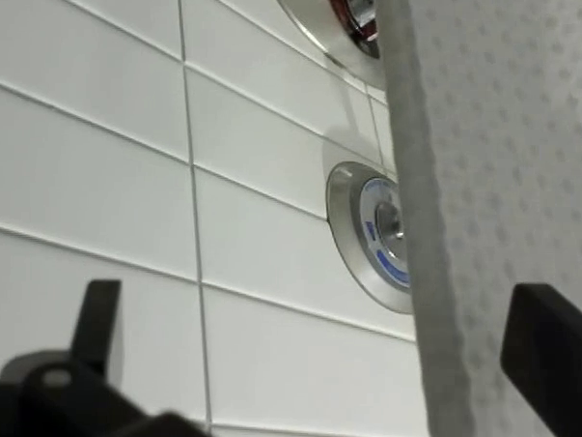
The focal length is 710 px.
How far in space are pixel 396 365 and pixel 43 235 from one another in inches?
11.17

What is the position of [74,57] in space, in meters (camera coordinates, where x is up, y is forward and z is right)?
(0.087, 0.371, -0.116)

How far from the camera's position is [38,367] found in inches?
4.29

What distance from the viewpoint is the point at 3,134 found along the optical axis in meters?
0.314

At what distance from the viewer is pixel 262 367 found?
1.294 feet

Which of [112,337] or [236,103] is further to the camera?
[236,103]

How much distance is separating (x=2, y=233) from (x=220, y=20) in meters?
0.259

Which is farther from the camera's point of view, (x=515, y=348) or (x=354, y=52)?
(x=354, y=52)

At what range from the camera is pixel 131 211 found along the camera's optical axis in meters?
0.360

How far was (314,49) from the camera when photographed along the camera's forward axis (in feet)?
1.925

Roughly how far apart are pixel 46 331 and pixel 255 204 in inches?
7.19

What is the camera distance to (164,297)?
0.356 metres

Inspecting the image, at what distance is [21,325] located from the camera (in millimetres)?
285

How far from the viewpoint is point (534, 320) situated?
0.515ft

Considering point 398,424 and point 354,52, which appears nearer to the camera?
point 398,424

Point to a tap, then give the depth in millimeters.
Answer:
[372, 234], 522 millimeters

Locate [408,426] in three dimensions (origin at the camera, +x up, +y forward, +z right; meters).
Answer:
(-0.140, 0.490, 0.077)

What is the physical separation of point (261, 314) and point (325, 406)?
7.0 centimetres
